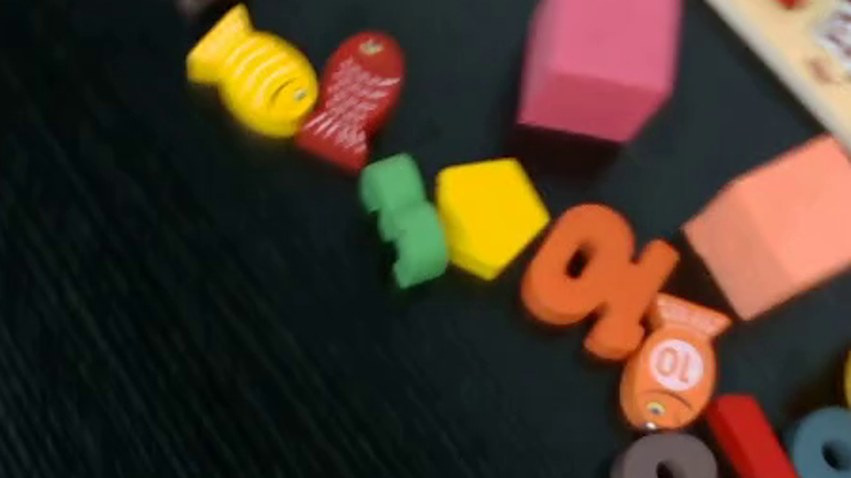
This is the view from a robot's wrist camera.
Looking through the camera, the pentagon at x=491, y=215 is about 344 mm away.
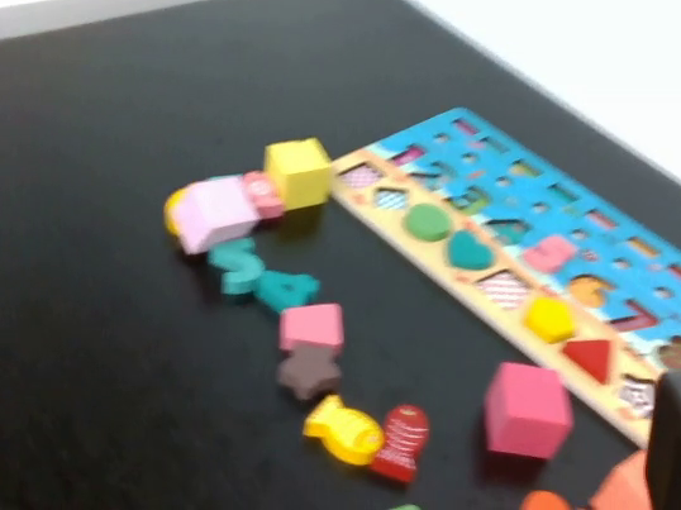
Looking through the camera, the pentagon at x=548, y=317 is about 493 mm away.
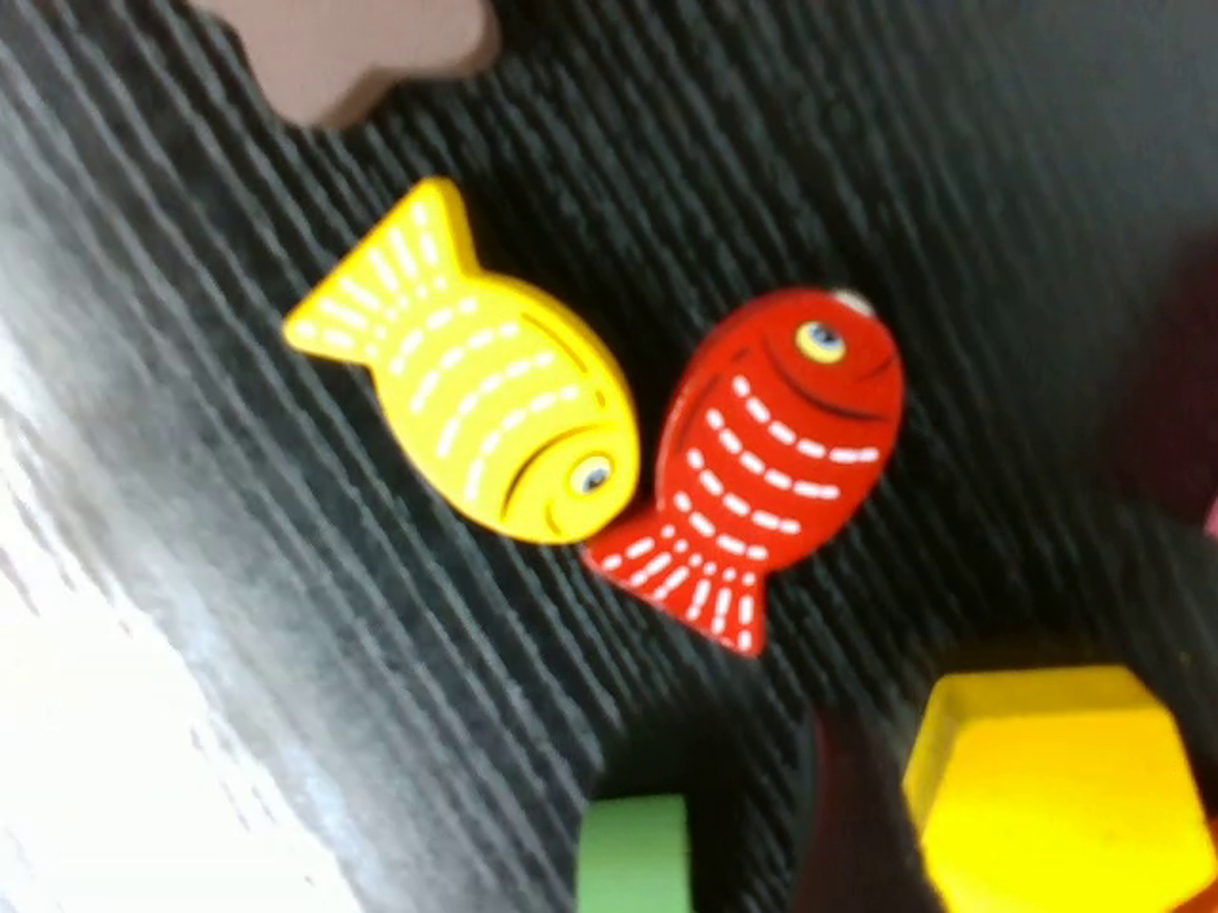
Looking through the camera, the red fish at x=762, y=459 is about 126 mm away.
